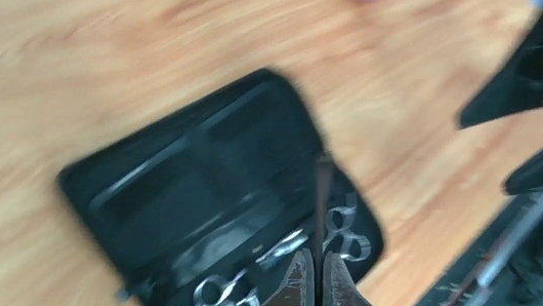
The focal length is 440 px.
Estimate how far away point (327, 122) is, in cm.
45.7
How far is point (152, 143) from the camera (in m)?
0.350
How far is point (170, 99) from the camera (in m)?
0.385
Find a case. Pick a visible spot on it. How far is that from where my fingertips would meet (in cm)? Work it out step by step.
Where the fingertips would meet: at (319, 260), depth ≈ 14.9 cm
Case: at (190, 196), depth ≈ 36.2 cm
Forward = object depth - fingertip depth = 36.2 - 14.9 = 21.3 cm
Right of the fingertips ≈ -10.8 cm
Down from the fingertips ≈ -2.7 cm
Total distance = √(forward² + right² + down²) = √(21.3² + (-10.8)² + (-2.7)²) = 24.0 cm
